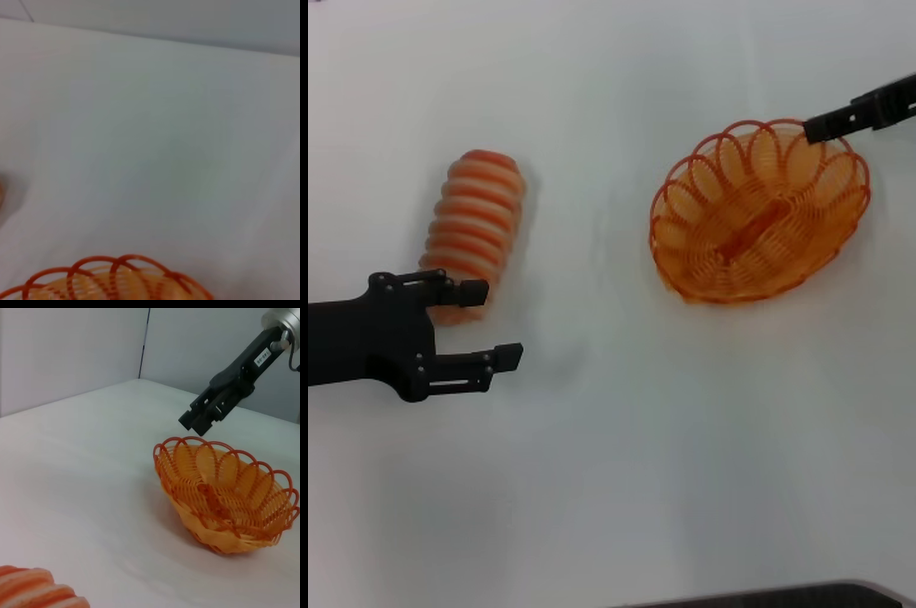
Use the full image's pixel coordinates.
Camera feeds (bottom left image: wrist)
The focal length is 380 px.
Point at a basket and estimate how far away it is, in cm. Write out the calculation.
Position in the image: (225, 499)
Endpoints: (154, 464), (286, 529)
Size in the image = √((286 − 154)² + (529 − 464)²) = 147 px
Actual size ≈ 13.8 cm
Distance = focal length × actual size ÷ size in the image = 380 × 13.8 ÷ 147 = 35.7 cm
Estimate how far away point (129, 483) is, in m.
0.413
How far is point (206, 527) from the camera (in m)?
0.311
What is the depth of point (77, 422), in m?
0.538
